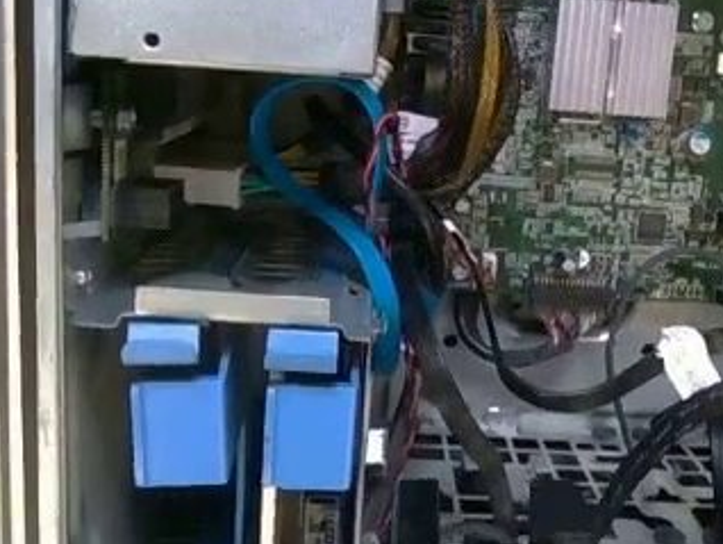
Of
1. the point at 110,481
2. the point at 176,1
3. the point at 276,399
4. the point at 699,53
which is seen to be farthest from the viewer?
the point at 699,53

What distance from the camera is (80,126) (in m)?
0.20

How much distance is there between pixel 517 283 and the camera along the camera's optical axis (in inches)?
13.48

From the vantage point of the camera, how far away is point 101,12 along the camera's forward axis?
0.594ft

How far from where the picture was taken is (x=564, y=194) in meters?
0.33

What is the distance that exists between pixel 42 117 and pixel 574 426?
25.9 cm

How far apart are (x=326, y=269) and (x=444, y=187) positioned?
5.7 centimetres

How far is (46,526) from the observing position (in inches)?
8.16

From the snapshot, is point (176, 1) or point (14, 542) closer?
point (176, 1)

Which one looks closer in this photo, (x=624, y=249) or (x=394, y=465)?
(x=394, y=465)

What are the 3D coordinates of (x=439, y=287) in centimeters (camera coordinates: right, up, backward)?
(2.3, -0.4, -26.4)

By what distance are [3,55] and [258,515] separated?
0.711 ft

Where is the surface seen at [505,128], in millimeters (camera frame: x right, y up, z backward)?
(42, 41, -256)

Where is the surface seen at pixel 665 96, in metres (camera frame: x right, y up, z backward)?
(0.108, 0.063, -0.313)

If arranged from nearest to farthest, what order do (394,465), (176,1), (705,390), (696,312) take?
(176,1), (705,390), (394,465), (696,312)

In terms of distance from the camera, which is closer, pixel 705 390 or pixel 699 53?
pixel 705 390

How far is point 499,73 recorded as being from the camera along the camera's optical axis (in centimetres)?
24.7

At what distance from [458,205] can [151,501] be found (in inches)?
5.89

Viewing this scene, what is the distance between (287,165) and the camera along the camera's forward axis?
274 mm

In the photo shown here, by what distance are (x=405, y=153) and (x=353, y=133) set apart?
0.091 feet

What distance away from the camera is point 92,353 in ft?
0.74

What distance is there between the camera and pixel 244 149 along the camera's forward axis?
10.59 inches
